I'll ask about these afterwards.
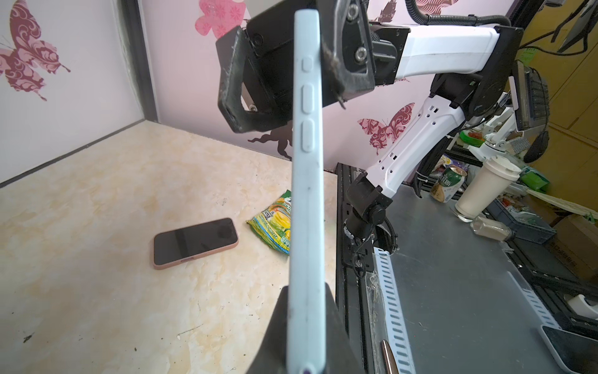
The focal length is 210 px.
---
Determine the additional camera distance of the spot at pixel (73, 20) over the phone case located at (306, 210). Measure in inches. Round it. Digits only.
18
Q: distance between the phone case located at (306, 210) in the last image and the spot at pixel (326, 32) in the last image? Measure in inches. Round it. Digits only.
3
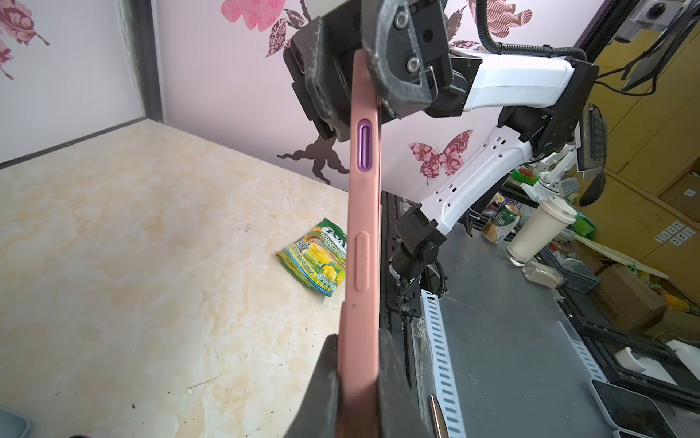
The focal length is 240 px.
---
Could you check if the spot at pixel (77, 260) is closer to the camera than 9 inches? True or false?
False
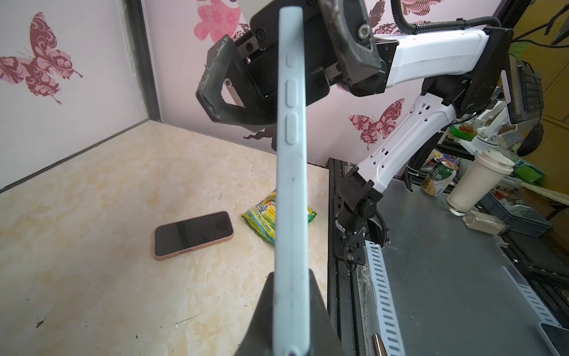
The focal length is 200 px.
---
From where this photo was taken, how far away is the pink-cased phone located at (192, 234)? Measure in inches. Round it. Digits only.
16
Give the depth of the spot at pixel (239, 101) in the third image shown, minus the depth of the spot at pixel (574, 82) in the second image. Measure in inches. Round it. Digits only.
-6
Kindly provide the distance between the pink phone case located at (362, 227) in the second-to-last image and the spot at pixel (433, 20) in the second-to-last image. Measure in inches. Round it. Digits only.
5
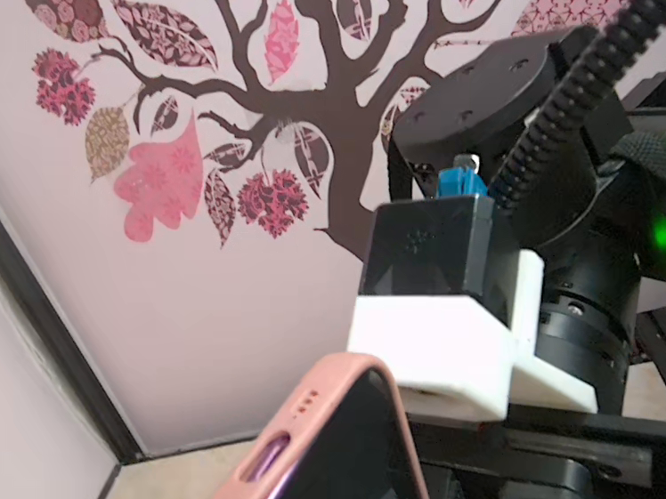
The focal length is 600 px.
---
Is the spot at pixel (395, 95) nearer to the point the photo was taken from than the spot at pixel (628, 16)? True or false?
False
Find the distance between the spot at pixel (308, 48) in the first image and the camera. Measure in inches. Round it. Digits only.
3
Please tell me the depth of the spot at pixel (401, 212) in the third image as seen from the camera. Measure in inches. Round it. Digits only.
24
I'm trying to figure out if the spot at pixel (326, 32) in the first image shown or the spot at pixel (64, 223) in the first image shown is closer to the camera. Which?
spot at pixel (326, 32) in the first image shown
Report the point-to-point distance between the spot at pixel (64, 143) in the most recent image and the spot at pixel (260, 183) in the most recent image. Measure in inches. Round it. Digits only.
10
